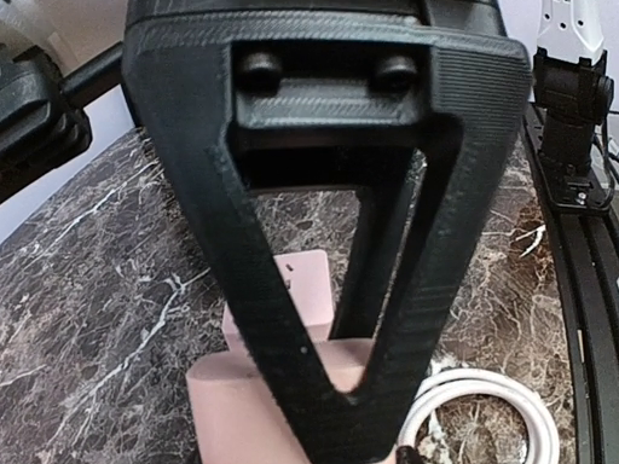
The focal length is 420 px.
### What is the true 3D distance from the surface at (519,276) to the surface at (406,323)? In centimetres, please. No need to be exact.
30 cm

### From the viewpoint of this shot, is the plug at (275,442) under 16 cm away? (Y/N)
Y

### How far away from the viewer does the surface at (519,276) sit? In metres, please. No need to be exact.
0.32 m

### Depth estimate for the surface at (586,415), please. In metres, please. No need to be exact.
0.21 m

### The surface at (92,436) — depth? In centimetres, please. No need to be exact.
25 cm

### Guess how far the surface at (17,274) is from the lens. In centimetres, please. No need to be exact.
43 cm

